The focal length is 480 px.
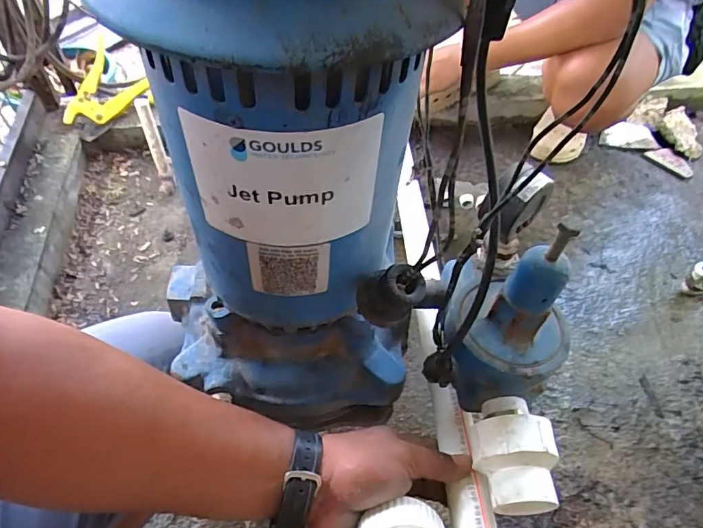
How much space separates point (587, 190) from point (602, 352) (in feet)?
1.360

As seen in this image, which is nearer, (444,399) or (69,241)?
(444,399)

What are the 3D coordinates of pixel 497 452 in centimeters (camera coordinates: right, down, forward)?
(10.0, 13.0, 32.9)

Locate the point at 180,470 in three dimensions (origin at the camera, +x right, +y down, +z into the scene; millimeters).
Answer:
(-106, 129, 293)

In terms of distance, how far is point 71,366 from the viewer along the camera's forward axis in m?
0.282

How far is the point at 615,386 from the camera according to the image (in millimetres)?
809

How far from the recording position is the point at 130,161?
43.54 inches

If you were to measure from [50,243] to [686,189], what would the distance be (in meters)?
1.342

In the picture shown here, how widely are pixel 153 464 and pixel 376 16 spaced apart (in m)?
0.271

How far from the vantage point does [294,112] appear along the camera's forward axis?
20.0cm

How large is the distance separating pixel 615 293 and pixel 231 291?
0.838 metres

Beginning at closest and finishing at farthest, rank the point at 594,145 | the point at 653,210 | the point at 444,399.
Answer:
1. the point at 444,399
2. the point at 653,210
3. the point at 594,145

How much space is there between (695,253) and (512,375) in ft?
2.878

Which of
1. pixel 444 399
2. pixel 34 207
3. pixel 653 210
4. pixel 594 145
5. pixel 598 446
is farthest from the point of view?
pixel 594 145

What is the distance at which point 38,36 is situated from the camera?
38.12 inches

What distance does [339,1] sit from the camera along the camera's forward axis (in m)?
0.171

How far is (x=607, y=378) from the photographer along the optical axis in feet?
2.683

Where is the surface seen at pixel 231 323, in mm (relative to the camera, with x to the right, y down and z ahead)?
(-89, 45, 354)

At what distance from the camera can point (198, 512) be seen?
1.014ft

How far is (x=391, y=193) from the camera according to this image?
0.289 meters

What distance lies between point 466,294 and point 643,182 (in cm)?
95.8

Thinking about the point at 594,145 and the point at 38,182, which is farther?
the point at 594,145

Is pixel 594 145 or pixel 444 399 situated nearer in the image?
pixel 444 399
